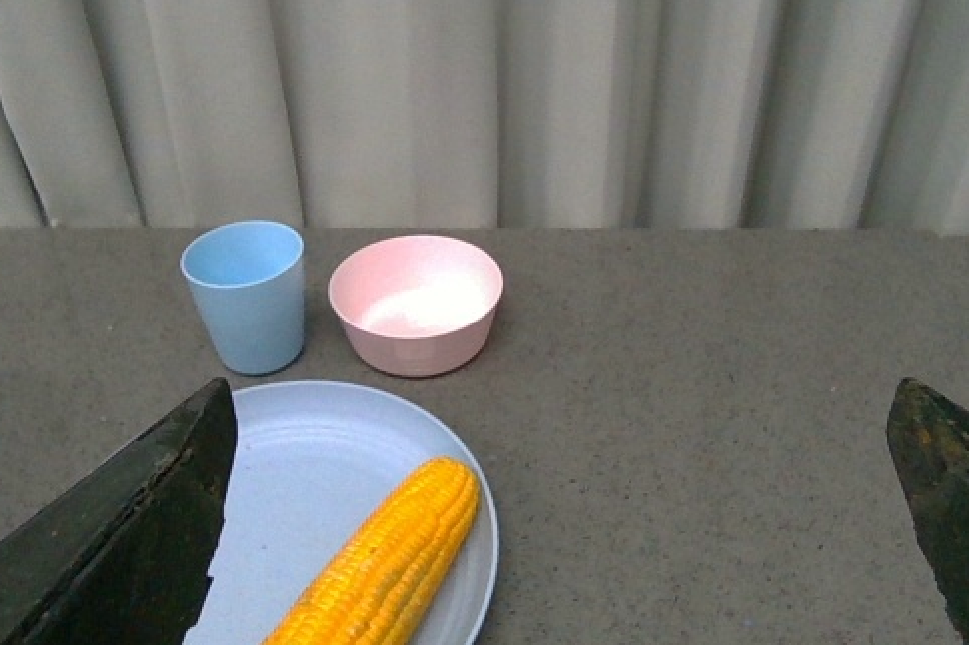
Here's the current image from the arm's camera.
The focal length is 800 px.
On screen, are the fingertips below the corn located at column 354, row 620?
No.
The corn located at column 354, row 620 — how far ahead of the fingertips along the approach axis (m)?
0.128 m along the approach axis.
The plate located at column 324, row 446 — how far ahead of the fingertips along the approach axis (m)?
0.267 m along the approach axis.
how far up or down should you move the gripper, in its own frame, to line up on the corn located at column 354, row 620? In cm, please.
It's 24.2 cm down in the gripper's frame.
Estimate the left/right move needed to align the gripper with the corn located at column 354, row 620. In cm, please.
6.2 cm left, more or less.
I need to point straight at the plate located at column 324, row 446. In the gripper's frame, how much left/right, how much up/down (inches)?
You'd move 4.1 in left and 11.2 in down.
